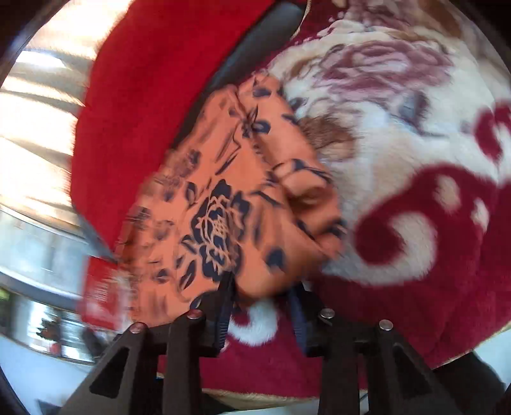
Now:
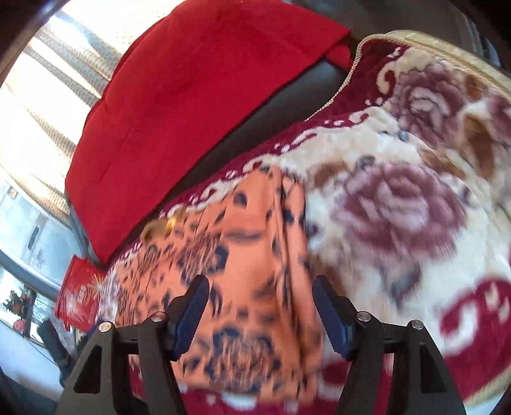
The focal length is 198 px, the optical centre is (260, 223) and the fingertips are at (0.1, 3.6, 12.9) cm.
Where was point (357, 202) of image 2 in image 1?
[333, 69]
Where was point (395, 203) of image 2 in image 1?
[372, 60]
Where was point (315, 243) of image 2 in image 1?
[302, 109]
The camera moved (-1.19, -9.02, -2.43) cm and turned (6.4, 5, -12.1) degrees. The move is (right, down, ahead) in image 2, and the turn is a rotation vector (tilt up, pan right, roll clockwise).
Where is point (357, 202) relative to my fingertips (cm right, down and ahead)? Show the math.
Match in image 1: (333, 69)
Lens distortion: too large to triangulate
Depth by eye ≈ 17.8 cm
Right of the camera ≈ 9.6 cm
Down from the camera ≈ -2.1 cm
From the fingertips = (right, down, depth) - fingertips = (9.6, -2.1, 17.8) - (0.1, 3.6, 12.9) = (9.5, -5.7, 4.9) cm
Between the fingers? no
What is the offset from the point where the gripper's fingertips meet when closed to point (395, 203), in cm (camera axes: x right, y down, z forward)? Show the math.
Match in image 1: (372, 60)
Lens distortion: too large to triangulate
Depth by eye ≈ 15.1 cm
Right of the camera ≈ 12.5 cm
Down from the camera ≈ -1.8 cm
From the fingertips = (right, down, depth) - fingertips = (12.5, -1.8, 15.1) - (0.1, 3.6, 12.9) = (12.4, -5.4, 2.2) cm
Between the fingers? no
